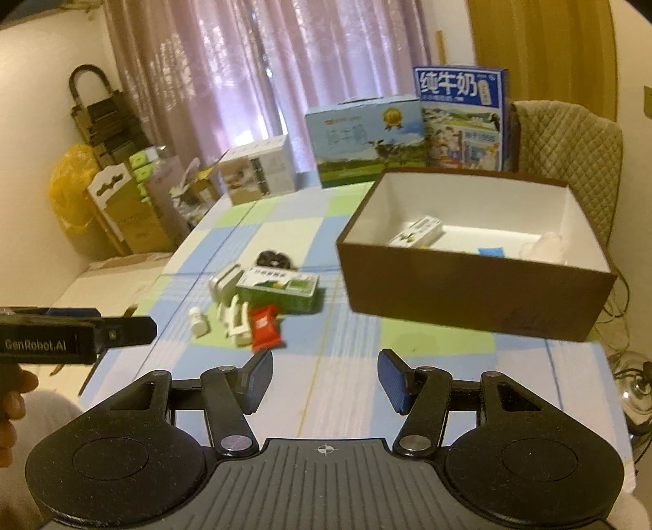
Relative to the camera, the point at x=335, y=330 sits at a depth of 0.41 m.
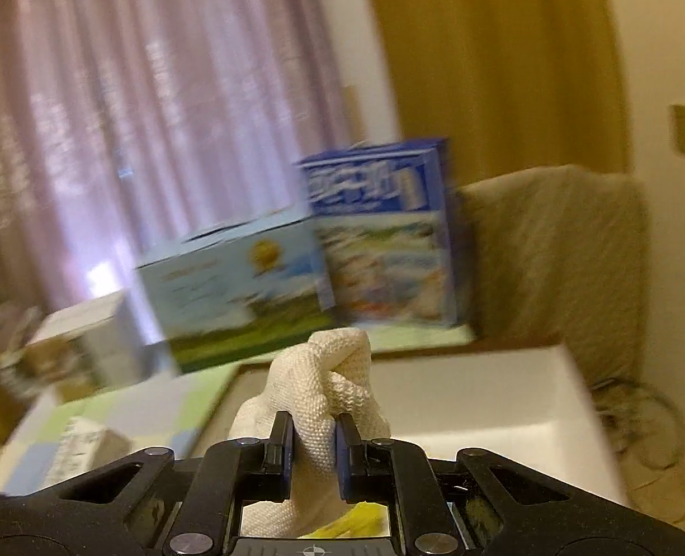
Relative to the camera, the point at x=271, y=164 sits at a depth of 1.49 m.
